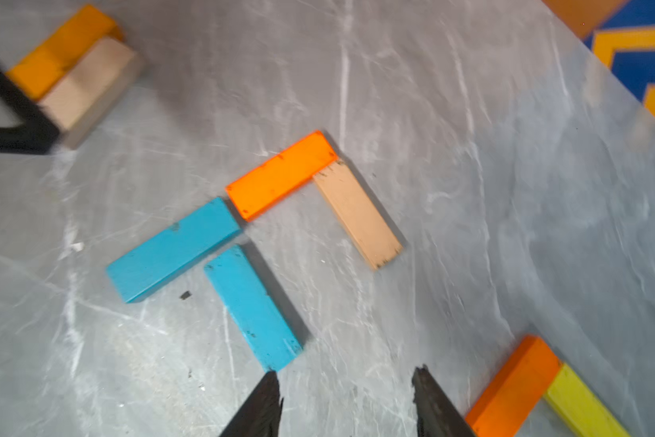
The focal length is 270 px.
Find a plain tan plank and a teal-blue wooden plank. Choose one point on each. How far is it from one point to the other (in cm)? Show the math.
Plain tan plank: pixel (373, 237), depth ≈ 21.6 cm
Teal-blue wooden plank: pixel (156, 262), depth ≈ 19.1 cm
Gap in the image plane ≈ 15.9 cm
Depth gap = 21.6 − 19.1 = 2.5 cm
Straight-line distance = √(gap in the image plane² + depth gap²) = √(15.9² + 2.5²) = 16.1 cm
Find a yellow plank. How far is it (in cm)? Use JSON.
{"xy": [569, 396], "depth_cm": 21.5}
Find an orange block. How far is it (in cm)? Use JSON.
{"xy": [519, 386], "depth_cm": 21.2}
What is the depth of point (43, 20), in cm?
22.8
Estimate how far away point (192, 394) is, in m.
0.193
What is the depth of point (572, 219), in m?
0.263
